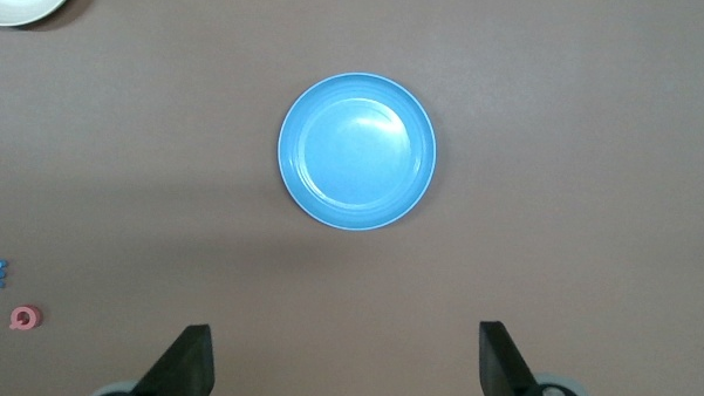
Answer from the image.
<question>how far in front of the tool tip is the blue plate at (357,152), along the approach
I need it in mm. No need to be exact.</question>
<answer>428 mm ahead.</answer>
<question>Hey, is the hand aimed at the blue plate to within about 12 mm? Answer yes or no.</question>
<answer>No.</answer>
